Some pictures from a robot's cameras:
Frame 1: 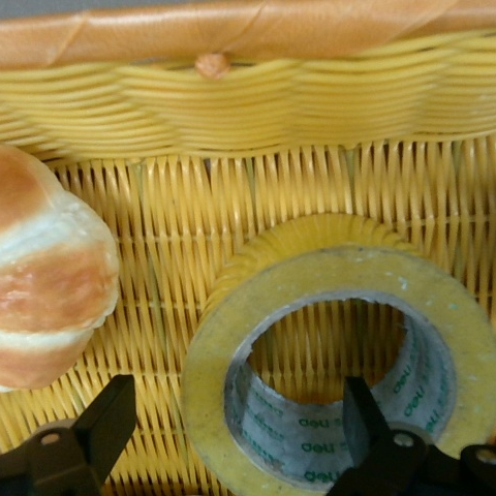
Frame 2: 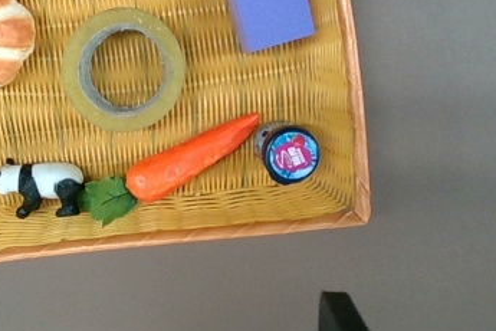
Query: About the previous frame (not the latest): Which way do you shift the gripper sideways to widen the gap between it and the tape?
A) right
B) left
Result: B
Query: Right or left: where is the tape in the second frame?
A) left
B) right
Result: A
